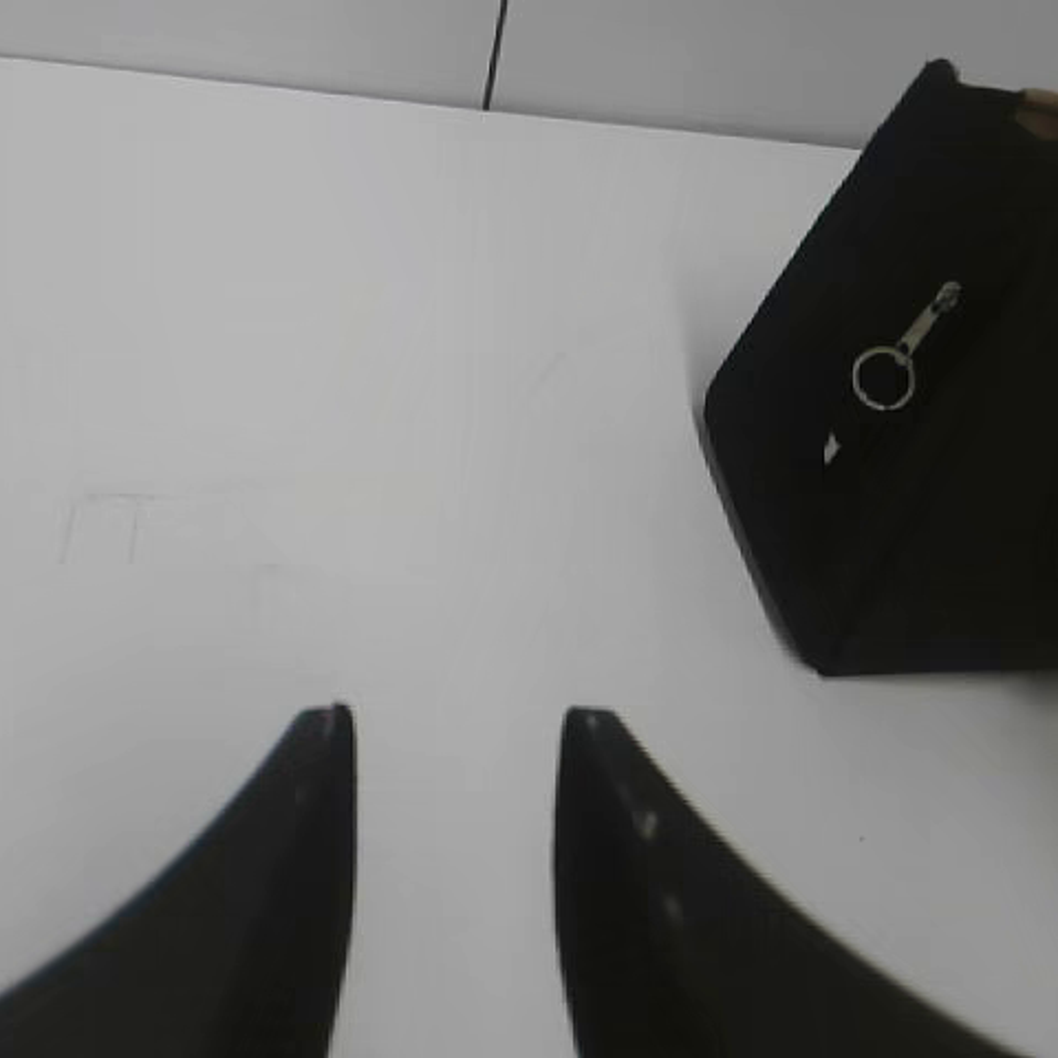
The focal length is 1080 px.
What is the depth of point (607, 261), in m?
0.580
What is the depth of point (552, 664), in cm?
40.4
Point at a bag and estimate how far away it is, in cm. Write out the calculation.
Location: (929, 463)
Edges: (923, 73), (923, 668)
Apparent size = 668 - 73 = 595 px
Physical size: about 21.2 cm
Depth = focal length * physical size / apparent size = 1080 * 21.2 / 595 = 38.5 cm
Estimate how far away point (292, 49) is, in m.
0.675
